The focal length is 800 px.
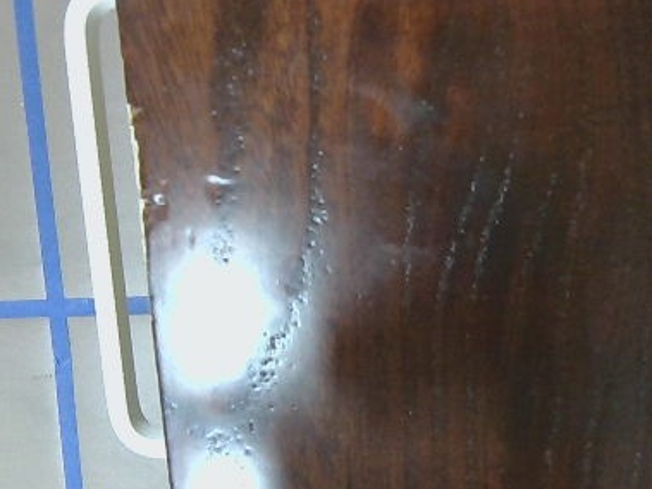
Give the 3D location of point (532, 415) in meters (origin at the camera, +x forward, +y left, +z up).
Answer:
(0.226, -0.060, -0.050)

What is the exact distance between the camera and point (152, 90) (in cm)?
23.0

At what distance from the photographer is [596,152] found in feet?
0.717

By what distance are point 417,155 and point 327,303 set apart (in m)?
0.049

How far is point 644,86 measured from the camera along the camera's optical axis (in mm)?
216

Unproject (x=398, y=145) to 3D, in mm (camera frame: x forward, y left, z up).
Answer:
(224, -20, 27)

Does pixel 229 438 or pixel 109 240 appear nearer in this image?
pixel 229 438

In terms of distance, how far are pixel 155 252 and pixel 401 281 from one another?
0.071 meters

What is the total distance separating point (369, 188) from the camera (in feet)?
0.741

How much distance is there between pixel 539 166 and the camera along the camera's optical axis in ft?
0.723

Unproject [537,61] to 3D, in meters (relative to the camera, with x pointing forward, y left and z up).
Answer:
(0.218, -0.058, 0.050)

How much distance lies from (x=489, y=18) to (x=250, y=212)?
85 millimetres

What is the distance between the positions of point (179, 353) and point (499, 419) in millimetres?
96

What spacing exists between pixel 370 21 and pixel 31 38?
0.287m

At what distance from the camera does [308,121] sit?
0.226 m

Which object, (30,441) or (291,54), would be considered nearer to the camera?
(291,54)

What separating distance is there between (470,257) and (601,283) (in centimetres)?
3.8

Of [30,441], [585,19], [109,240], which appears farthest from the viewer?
[30,441]

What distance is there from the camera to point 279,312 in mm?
232

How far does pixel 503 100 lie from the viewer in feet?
0.722

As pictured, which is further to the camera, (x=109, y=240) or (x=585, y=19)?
(x=109, y=240)

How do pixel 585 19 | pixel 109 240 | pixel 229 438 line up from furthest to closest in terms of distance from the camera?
pixel 109 240
pixel 229 438
pixel 585 19

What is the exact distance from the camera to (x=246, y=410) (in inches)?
9.26
